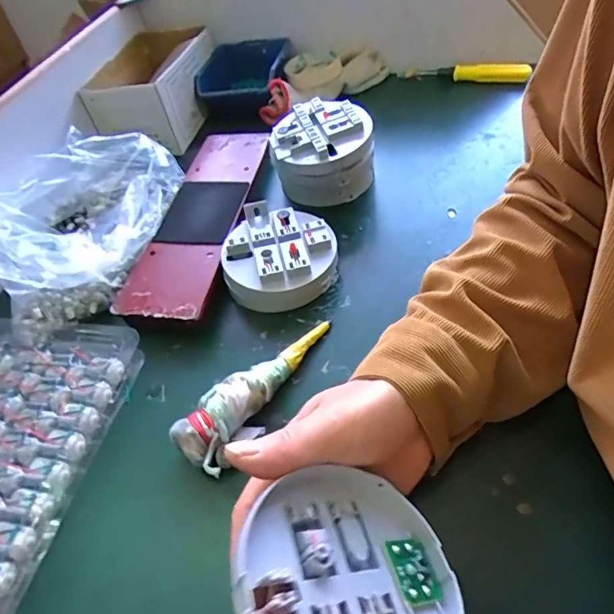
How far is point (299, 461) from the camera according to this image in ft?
0.777

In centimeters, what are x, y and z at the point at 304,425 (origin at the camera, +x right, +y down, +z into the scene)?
(-0.2, 6.1, 24.8)

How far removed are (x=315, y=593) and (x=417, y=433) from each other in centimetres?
10.4

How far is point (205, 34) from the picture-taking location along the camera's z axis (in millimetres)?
664

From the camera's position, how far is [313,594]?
0.209m

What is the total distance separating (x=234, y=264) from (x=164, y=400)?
0.132 m

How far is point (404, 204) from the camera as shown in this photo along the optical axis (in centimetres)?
50.5

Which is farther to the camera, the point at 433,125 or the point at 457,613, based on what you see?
the point at 433,125

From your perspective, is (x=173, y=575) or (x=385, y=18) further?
(x=385, y=18)

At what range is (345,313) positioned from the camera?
16.30 inches

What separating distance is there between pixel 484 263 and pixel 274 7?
524 millimetres

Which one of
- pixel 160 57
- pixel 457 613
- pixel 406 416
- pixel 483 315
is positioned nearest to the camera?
pixel 457 613

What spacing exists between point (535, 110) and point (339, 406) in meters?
0.273

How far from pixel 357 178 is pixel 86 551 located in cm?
40.0

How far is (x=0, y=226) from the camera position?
0.427 m

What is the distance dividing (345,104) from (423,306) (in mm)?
273

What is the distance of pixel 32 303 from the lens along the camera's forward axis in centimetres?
43.4

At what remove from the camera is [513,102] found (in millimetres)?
580

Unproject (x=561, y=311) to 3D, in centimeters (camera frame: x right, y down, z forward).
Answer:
(16.5, 0.3, 31.3)

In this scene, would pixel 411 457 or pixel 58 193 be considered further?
pixel 58 193

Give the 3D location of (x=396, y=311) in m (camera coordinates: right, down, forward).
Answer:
(0.078, 0.004, 0.415)

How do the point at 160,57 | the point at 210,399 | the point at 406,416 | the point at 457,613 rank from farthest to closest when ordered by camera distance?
the point at 160,57, the point at 210,399, the point at 406,416, the point at 457,613

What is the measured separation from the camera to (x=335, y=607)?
209mm
